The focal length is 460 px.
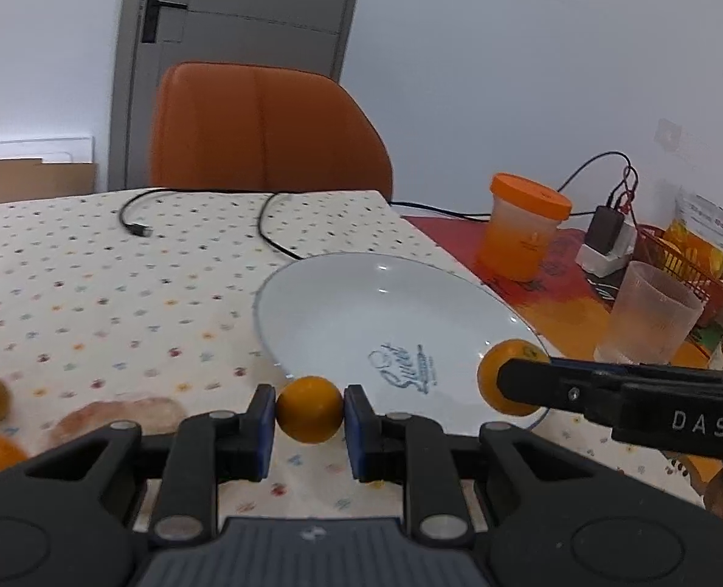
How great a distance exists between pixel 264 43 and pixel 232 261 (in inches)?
57.72

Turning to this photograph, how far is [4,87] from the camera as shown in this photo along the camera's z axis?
1094 millimetres

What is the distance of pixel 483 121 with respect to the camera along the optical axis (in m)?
1.127

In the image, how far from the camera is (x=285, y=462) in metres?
0.222

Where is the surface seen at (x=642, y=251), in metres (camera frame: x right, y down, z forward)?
(0.467, -0.066, 0.643)

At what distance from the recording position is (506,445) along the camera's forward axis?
0.294ft

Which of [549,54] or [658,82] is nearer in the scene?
[658,82]

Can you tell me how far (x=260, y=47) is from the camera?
59.25 inches

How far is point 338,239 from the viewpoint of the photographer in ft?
1.597

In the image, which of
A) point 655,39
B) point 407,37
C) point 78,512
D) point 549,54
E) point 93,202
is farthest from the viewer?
point 407,37

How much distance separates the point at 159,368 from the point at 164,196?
0.290 meters

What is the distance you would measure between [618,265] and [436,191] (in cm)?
73.9

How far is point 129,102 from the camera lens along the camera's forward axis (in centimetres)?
137.2

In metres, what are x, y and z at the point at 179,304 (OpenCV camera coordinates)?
(-0.134, 0.008, 0.317)

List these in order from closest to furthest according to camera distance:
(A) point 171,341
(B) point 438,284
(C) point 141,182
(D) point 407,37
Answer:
(A) point 171,341
(B) point 438,284
(D) point 407,37
(C) point 141,182

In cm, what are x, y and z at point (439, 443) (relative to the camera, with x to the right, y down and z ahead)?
(1.7, 3.2, 9.2)

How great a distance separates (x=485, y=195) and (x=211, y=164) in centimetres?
78.3

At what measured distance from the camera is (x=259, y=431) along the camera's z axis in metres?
0.104

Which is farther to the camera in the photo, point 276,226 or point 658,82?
point 658,82

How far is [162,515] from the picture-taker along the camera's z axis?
2.35 inches

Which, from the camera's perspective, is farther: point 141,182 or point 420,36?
point 141,182

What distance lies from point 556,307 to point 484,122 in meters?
0.797

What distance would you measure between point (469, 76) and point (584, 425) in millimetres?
1101
